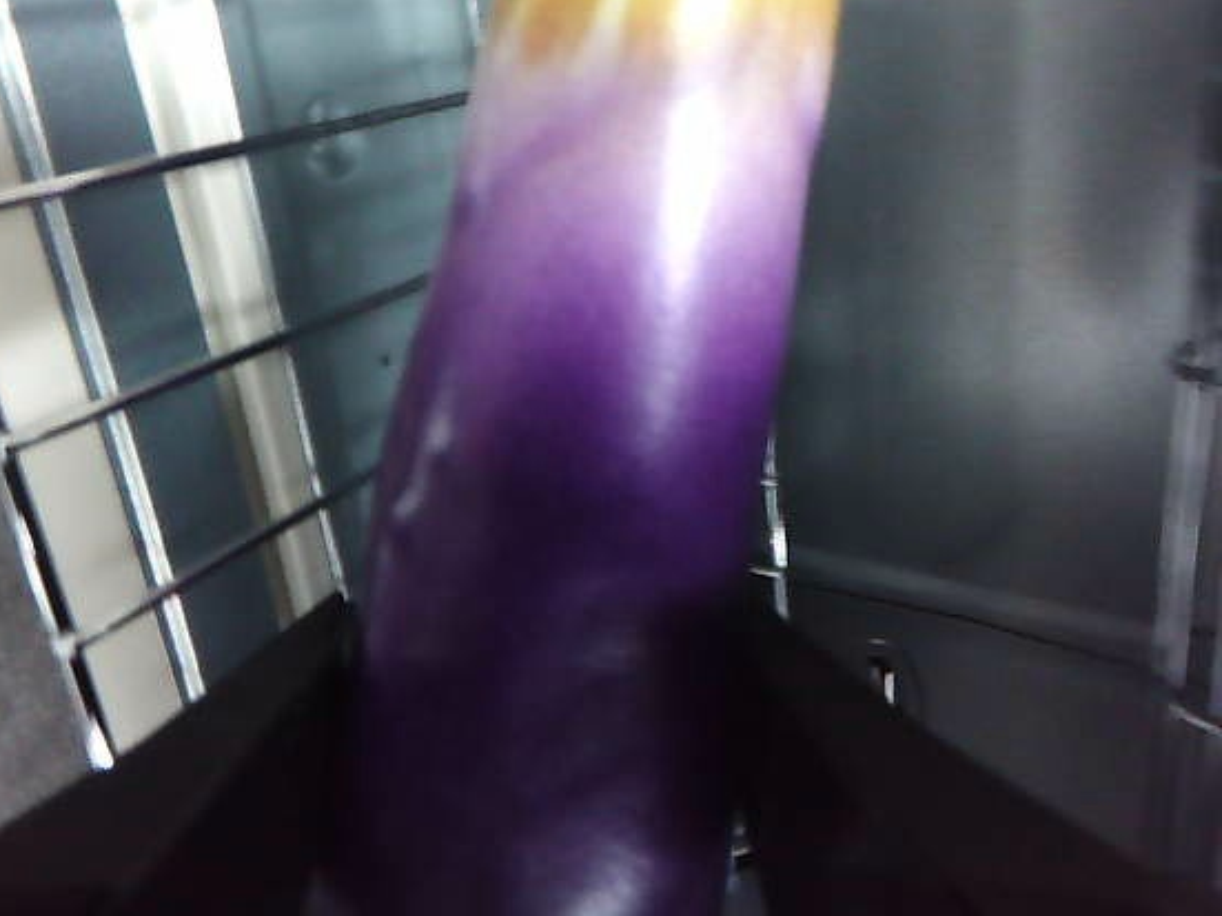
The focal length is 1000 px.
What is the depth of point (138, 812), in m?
0.07
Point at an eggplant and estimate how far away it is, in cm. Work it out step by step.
Location: (602, 473)
Edge pixels: (410, 357), (771, 406)
Size in the image = sqrt((771 - 410)^2 + (406 - 357)^2) = 364 px
Actual size ≈ 3.4 cm
Distance = focal length * actual size / size in the image = 1000 * 3.4 / 364 = 9.3 cm
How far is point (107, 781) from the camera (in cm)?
8.0
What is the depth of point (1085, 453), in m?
0.27
